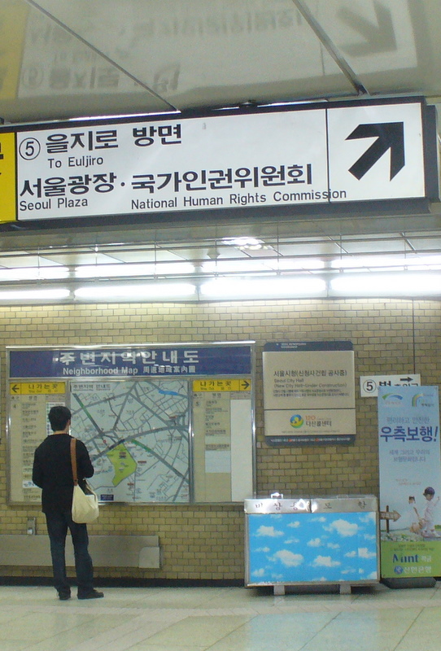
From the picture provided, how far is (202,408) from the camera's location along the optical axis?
8.56m

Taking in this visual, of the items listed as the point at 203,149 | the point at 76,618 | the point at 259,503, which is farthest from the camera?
the point at 259,503

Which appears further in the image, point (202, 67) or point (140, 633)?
point (140, 633)

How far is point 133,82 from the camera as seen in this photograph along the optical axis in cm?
336

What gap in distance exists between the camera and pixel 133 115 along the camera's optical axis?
11.7ft

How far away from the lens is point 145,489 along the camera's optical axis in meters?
8.58

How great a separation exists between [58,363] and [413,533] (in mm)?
4347

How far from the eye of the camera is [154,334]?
8758 mm

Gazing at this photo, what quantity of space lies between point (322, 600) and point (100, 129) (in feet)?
17.7

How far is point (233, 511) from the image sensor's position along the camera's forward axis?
845 centimetres

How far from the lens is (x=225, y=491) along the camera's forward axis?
27.7 feet

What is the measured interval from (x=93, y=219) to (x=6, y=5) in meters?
1.04

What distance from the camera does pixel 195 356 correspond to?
28.3 ft

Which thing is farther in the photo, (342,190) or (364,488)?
(364,488)

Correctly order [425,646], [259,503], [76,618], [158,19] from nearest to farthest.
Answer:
[158,19] → [425,646] → [76,618] → [259,503]

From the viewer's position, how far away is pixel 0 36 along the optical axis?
2.95 m

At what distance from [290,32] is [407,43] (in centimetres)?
47

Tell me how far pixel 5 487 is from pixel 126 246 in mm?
3367

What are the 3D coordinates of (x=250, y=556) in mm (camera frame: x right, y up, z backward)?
(295, -2290, -7609)

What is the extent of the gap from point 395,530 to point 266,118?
5.91m

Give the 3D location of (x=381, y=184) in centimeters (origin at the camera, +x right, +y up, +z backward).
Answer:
(68, 60, -326)

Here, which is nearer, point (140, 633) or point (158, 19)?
point (158, 19)

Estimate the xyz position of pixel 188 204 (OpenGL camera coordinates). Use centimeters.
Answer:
(-14, 54, -343)
